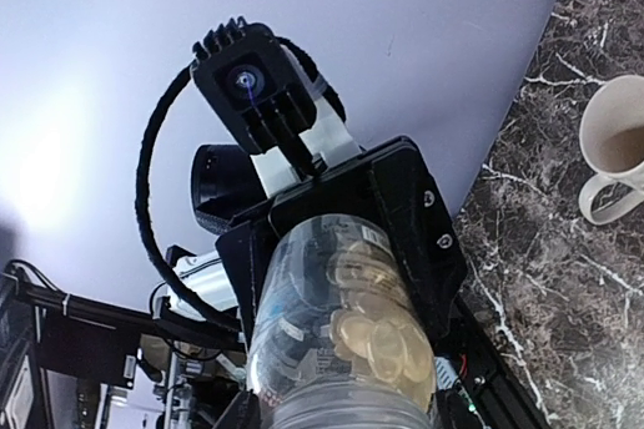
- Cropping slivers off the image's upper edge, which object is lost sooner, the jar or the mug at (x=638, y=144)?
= the mug
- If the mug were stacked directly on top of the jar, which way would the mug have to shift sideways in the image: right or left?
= left
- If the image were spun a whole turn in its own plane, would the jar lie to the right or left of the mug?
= left
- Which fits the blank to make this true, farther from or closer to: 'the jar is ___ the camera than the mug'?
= closer to
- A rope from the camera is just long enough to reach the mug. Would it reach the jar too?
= yes
